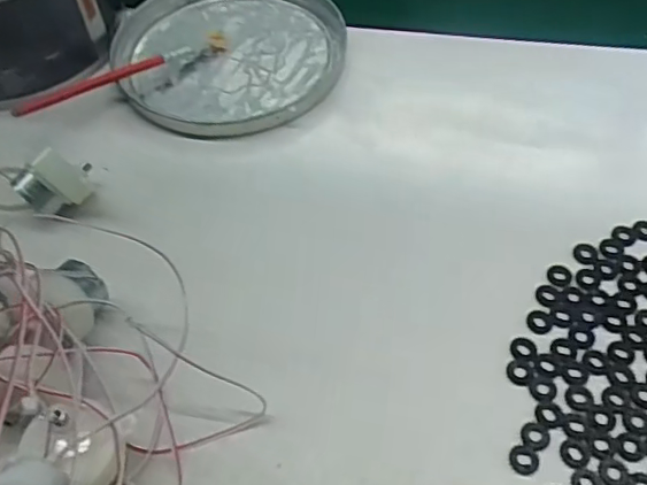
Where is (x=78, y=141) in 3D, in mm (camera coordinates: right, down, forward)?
(-123, -51, 328)

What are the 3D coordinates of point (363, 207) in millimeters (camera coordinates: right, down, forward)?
(19, -17, 312)

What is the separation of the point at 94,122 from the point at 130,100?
24 millimetres

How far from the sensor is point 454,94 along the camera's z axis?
343mm

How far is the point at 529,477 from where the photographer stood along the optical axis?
229 mm

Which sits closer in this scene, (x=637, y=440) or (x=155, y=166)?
(x=637, y=440)

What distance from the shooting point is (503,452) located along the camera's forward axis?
23.5 cm

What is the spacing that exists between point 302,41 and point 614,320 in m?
0.229

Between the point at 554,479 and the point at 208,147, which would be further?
the point at 208,147

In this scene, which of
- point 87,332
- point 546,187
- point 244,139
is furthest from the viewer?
point 244,139

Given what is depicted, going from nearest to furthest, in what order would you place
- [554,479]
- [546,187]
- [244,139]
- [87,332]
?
[554,479] → [87,332] → [546,187] → [244,139]

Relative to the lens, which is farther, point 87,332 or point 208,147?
point 208,147

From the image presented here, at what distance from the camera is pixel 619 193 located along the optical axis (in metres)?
0.301

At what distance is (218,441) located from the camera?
242mm

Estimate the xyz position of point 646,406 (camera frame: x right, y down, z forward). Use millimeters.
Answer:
(120, 61, 242)

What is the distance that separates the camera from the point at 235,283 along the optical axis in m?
0.280

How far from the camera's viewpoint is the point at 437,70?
0.353m

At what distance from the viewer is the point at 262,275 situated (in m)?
0.287

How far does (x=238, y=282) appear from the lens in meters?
0.281

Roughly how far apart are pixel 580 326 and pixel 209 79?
0.234 meters

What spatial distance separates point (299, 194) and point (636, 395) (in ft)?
0.558

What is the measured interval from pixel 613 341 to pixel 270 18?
10.41 inches

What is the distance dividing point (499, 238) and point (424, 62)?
0.119 meters
